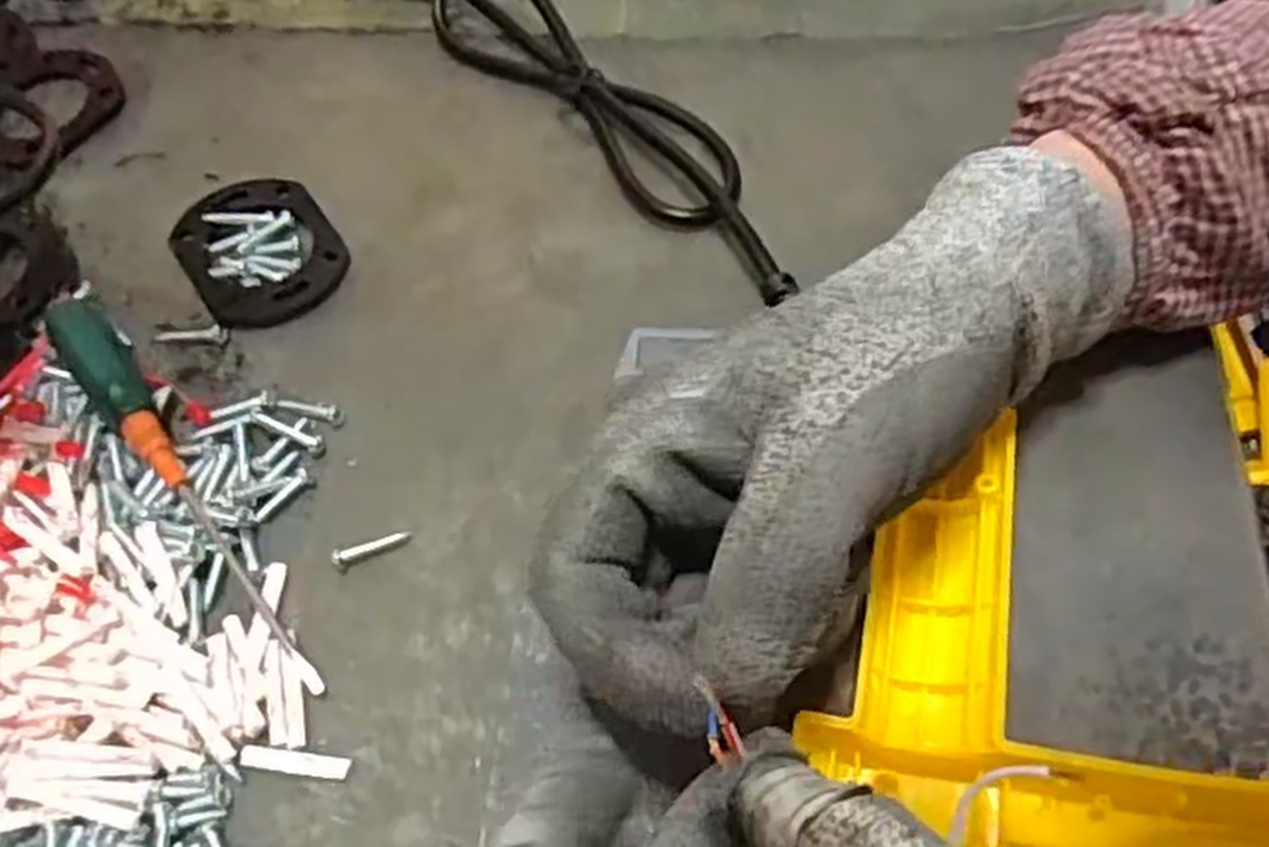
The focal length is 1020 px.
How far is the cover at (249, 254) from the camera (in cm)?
34.2
